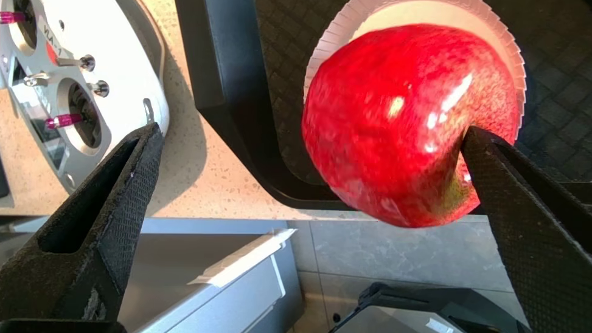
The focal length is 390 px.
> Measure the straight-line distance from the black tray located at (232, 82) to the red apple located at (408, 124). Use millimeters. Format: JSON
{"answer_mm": 128}
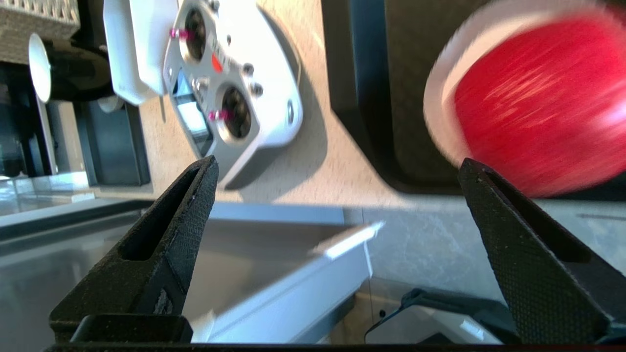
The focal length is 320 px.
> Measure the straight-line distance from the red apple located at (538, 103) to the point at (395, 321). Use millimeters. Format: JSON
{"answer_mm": 1029}
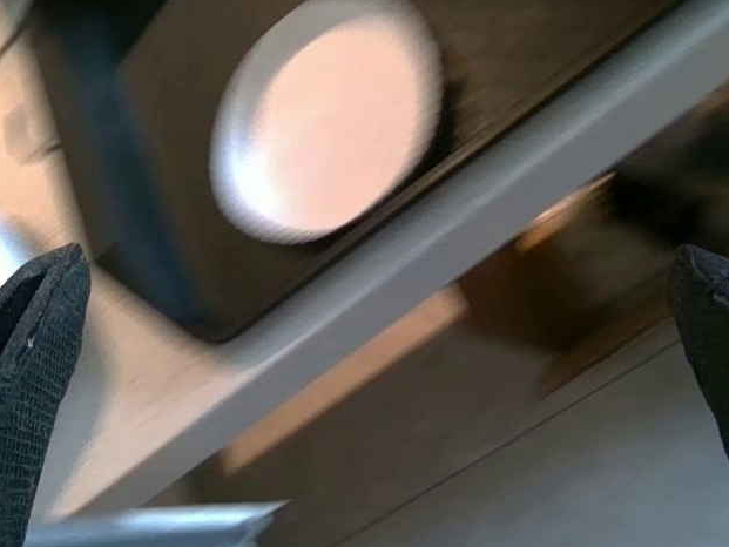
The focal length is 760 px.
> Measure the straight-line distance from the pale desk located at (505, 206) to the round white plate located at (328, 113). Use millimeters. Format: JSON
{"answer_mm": 90}
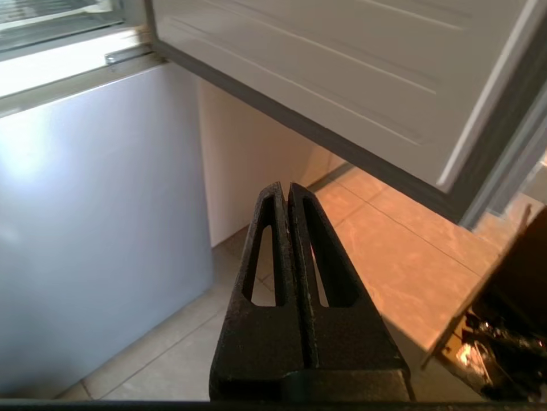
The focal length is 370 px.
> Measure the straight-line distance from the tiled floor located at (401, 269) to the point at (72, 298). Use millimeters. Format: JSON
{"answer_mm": 1019}
